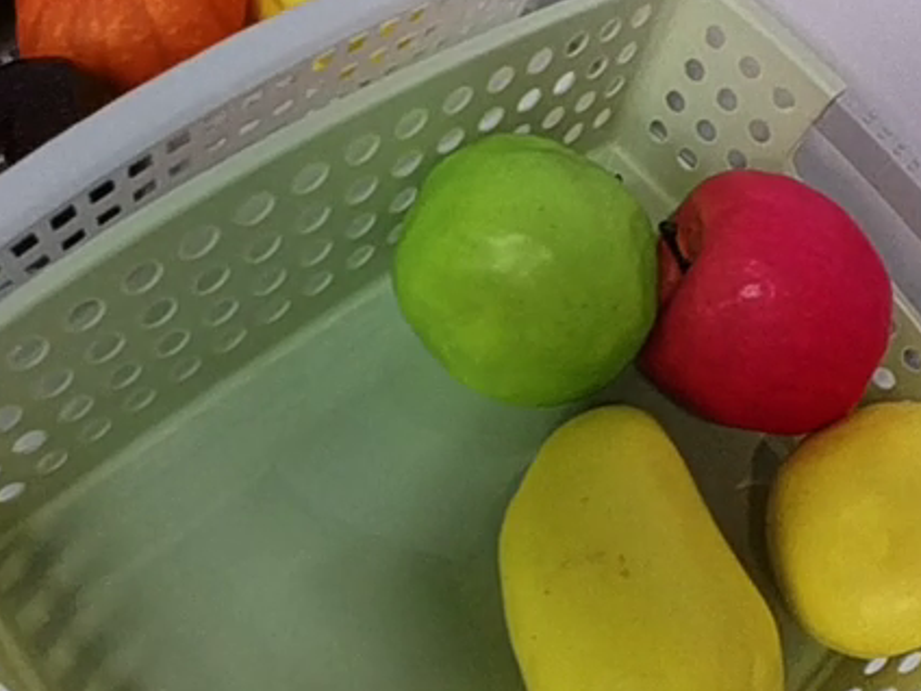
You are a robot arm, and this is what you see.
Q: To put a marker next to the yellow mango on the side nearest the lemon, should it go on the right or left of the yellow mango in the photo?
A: right
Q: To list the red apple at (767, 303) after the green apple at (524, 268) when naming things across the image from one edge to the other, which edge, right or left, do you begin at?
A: left
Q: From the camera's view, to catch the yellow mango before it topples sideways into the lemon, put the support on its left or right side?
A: right
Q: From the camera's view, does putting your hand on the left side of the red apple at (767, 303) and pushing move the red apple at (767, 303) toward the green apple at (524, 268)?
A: no
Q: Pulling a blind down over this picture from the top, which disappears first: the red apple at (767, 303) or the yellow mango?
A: the red apple
